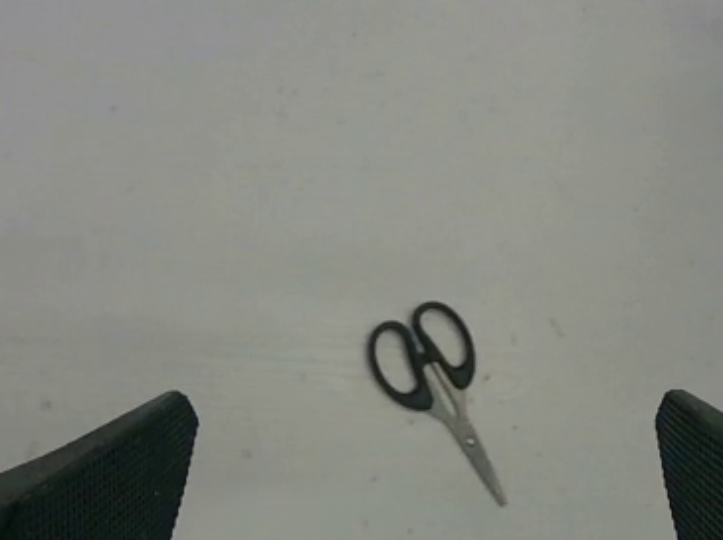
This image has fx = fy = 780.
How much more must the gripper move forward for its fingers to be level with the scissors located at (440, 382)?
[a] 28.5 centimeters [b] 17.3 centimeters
b
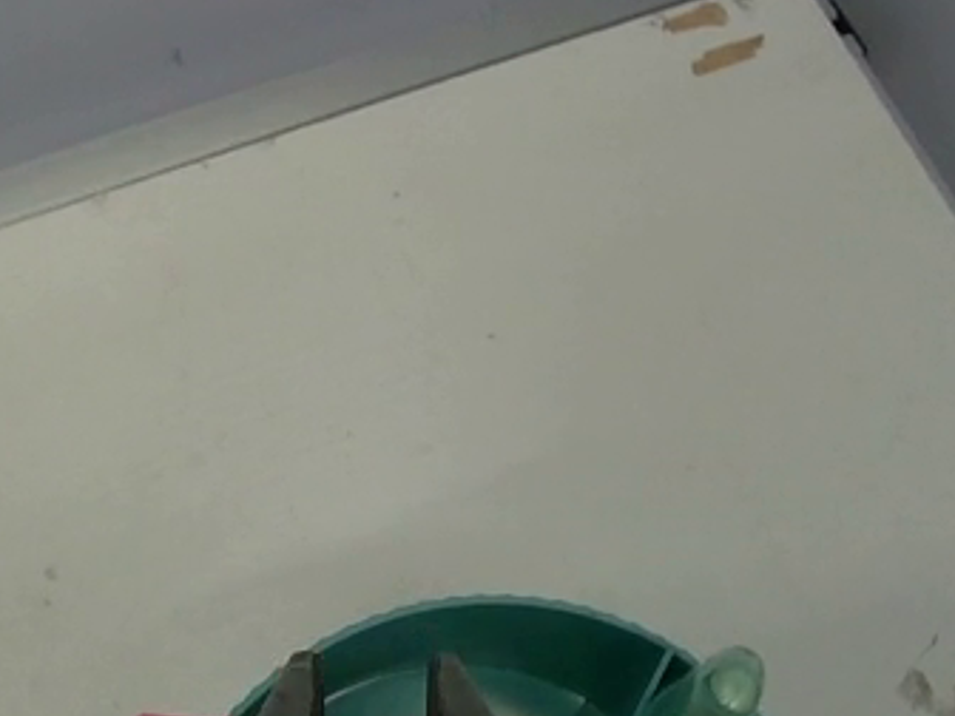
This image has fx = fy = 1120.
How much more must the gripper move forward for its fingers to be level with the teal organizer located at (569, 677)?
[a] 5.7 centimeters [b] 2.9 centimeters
a
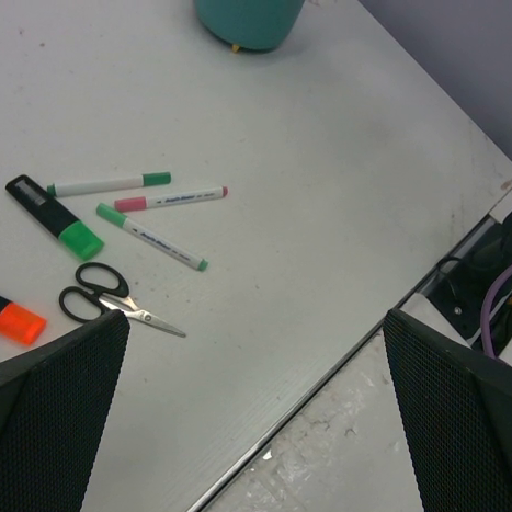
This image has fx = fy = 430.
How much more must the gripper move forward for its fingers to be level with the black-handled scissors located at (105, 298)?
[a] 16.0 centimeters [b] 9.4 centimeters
a
